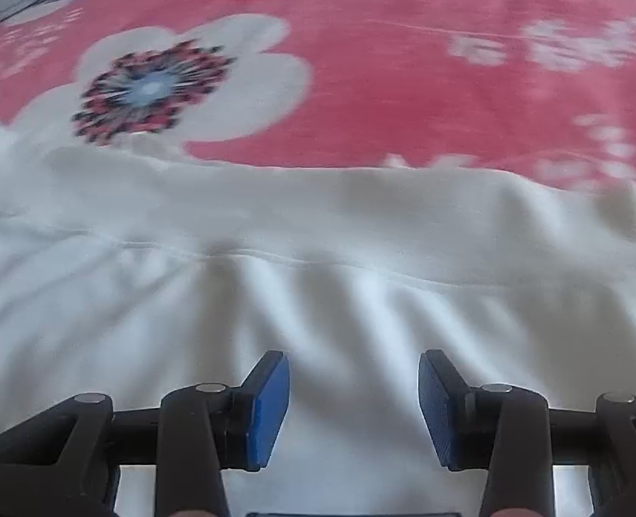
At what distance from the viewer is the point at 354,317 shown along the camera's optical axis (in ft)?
0.669

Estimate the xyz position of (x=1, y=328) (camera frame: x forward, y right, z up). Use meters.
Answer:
(0.248, -0.161, -0.037)

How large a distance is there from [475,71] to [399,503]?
27.0cm

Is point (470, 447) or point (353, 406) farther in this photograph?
point (353, 406)

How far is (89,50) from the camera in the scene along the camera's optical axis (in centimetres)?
46.4

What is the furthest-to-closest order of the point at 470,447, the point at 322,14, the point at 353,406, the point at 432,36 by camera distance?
the point at 322,14 → the point at 432,36 → the point at 353,406 → the point at 470,447

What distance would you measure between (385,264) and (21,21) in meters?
0.622

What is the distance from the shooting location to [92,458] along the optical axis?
72 millimetres

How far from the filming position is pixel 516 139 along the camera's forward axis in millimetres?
280

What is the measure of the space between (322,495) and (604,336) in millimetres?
111

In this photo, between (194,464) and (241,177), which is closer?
(194,464)

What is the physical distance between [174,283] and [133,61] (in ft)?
0.884

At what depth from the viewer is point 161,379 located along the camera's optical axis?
21.1cm

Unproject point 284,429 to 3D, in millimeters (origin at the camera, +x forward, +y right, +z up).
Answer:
(183, -12, -58)

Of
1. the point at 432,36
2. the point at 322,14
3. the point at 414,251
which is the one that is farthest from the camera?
the point at 322,14

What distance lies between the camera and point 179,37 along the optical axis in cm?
44.7

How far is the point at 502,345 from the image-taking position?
192 millimetres

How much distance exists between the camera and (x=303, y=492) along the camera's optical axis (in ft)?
0.550

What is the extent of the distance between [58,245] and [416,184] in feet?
0.621

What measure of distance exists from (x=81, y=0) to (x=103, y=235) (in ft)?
1.528

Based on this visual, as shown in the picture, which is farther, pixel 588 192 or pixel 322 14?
pixel 322 14

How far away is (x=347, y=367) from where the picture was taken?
0.632 ft

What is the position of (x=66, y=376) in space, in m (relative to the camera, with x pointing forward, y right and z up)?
(0.218, -0.108, -0.051)
